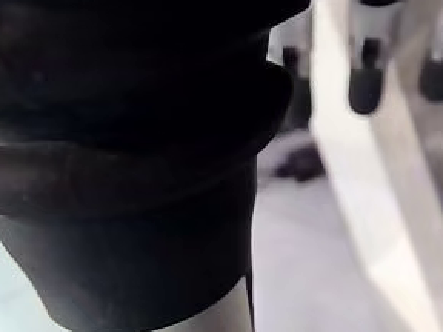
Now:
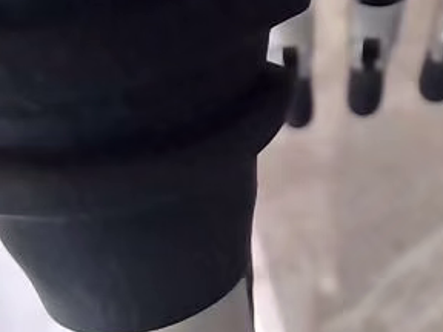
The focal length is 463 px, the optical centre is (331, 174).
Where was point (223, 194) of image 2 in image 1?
on the gripper
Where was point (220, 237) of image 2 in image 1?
on the gripper
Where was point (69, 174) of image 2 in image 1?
on the gripper
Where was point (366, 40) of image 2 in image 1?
on the gripper
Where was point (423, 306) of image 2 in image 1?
out of view
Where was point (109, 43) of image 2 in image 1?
on the gripper
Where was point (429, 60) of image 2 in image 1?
on the gripper
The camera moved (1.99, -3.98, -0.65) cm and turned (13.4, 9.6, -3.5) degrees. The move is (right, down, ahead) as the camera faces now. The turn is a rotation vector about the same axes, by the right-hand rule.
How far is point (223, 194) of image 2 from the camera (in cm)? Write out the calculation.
Match in image 1: it moves with the camera, so can't triangulate
Estimated depth ≈ 6.3 cm
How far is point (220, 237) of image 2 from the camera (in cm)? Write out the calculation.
Match in image 1: it moves with the camera, so can't triangulate
Estimated depth ≈ 6.6 cm
